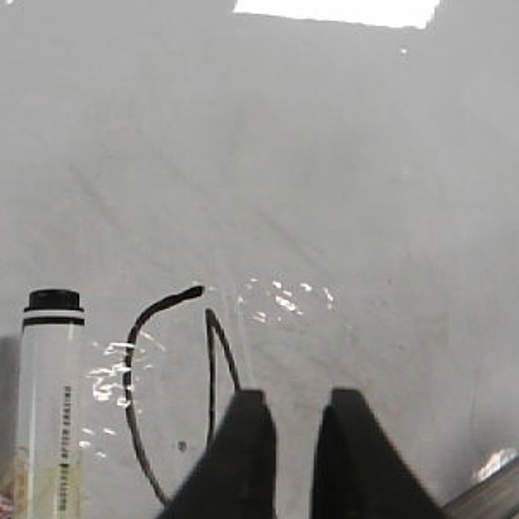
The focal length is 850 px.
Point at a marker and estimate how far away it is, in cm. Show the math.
Location: (45, 462)
Edges: (15, 462), (79, 464)
Size in pixels = sqrt((79 - 15)^2 + (464 - 462)^2) = 64 px
True size ≈ 1.5 cm
Distance from the camera = focal length * true size / size in pixels = 850 * 1.5 / 64 = 19.9 cm
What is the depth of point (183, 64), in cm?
30.1
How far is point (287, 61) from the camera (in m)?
0.342
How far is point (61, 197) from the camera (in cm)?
25.5
